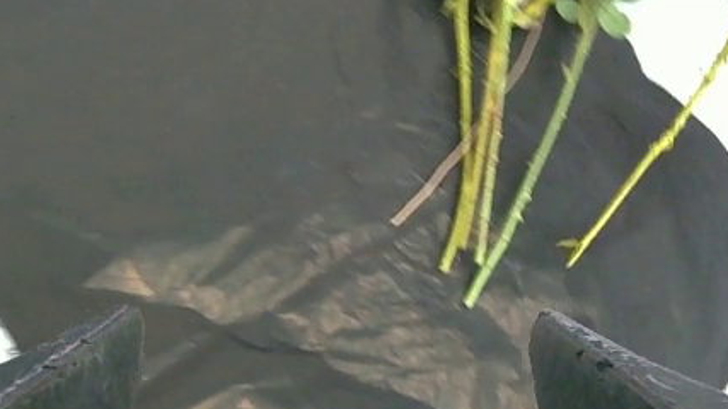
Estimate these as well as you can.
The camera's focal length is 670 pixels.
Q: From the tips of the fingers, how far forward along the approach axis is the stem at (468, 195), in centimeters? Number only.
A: 23.5
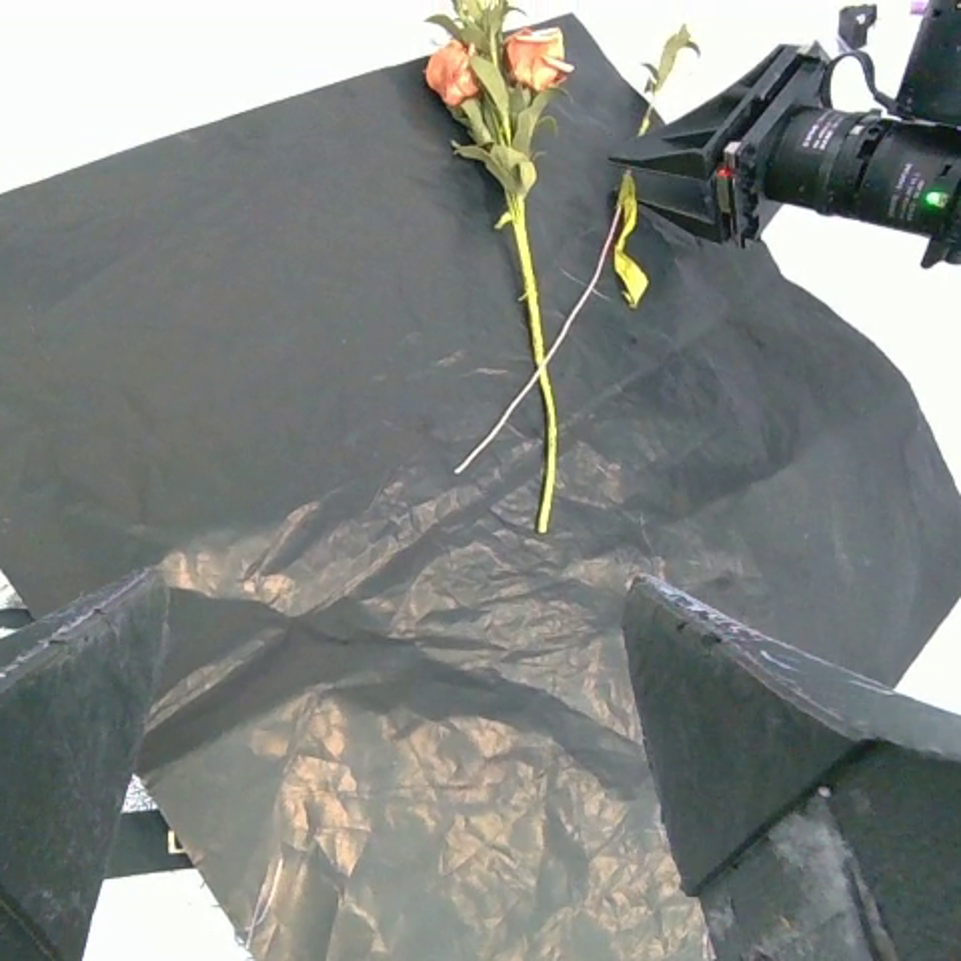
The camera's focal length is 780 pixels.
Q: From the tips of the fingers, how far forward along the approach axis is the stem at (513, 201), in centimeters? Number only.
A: 37.7
